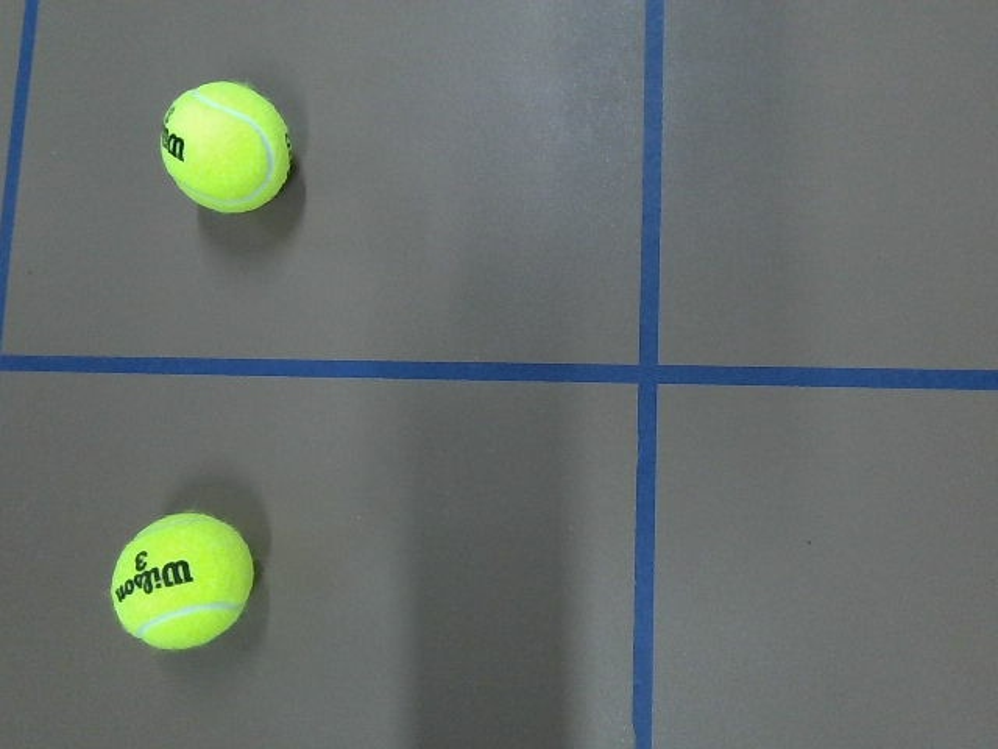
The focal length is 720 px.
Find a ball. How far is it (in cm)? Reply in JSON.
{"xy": [181, 581], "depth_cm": 35.2}
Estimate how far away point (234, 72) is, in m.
0.442
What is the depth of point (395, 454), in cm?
40.5
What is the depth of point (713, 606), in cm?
37.2
